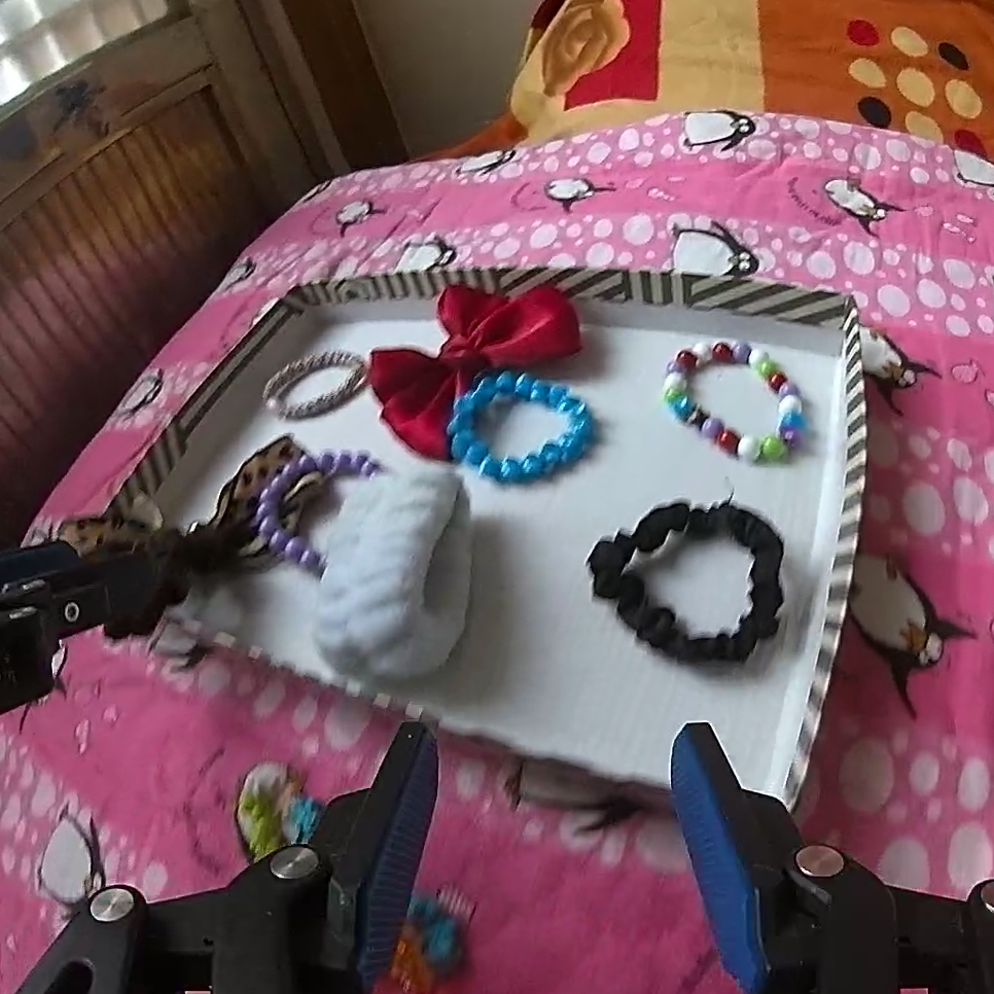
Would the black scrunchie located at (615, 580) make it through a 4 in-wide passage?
Yes.
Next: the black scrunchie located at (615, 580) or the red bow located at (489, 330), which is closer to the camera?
The black scrunchie.
